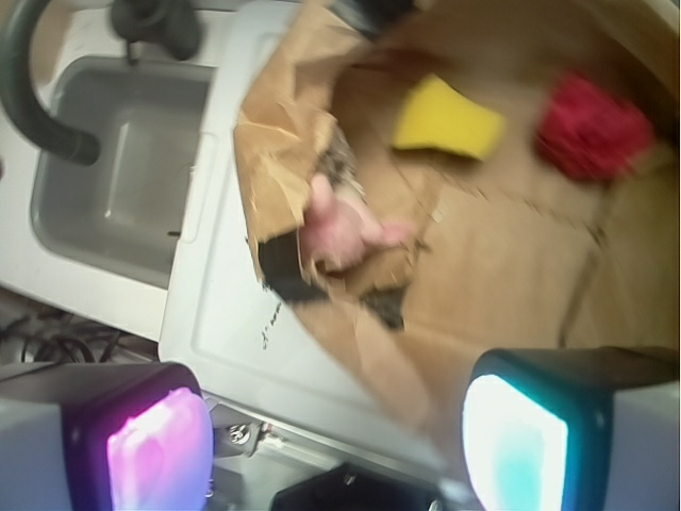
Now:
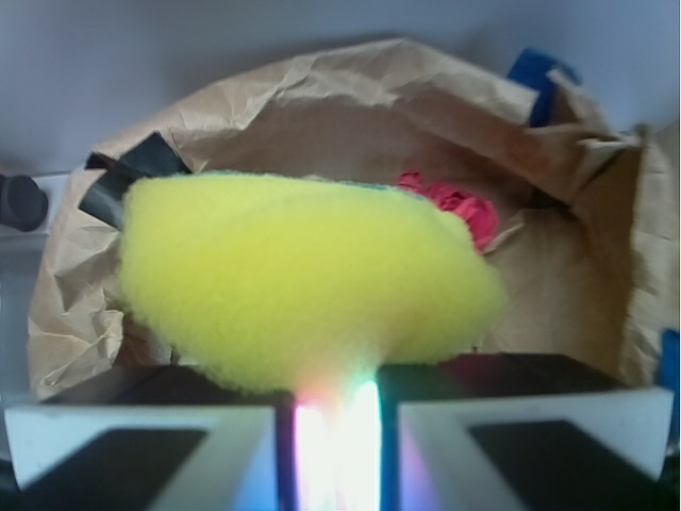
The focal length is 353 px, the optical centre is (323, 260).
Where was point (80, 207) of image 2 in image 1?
[329, 7]
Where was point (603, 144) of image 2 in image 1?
out of view
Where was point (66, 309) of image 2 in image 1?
[294, 98]
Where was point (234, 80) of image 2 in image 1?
out of view
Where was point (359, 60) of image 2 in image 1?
out of view
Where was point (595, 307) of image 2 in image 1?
out of view
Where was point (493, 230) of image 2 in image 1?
[639, 147]
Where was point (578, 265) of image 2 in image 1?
out of view
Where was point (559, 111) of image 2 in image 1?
out of view
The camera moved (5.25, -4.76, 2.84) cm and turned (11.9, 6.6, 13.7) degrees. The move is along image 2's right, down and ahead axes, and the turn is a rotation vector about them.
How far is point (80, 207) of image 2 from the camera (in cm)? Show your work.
Match in image 1: (329, 7)
Lens distortion: too large to triangulate
Depth by eye ≈ 12.2 cm
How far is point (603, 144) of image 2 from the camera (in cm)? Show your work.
Match in image 1: out of view, so can't triangulate
Depth by eye ≈ 13.1 cm
